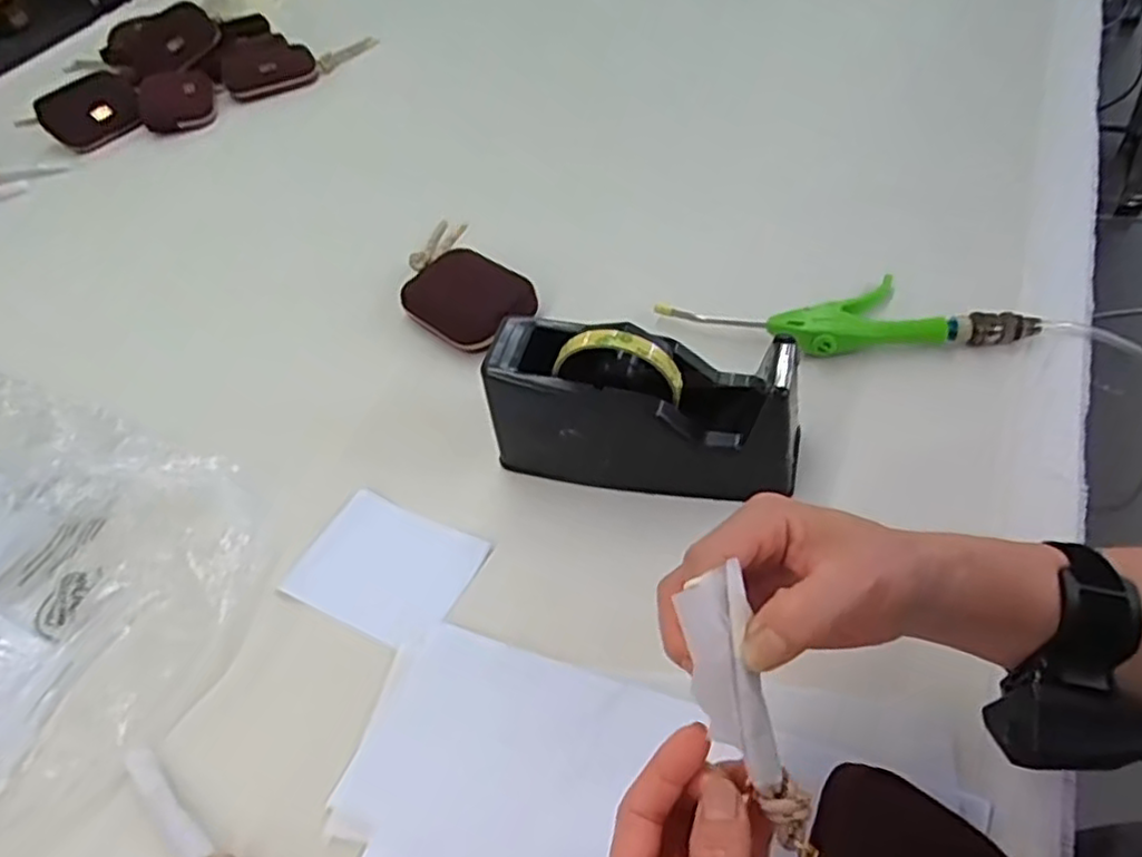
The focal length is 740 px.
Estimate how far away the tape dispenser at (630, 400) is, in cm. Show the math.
Edge pixels: (484, 390), (799, 425)
Physical size ≈ 21.0 cm
Size in pixels = √((799 − 484)² + (425 − 390)²) = 317 px
Distance from the camera = focal length × physical size / size in pixels = 740 × 21.0 / 317 = 49.0 cm
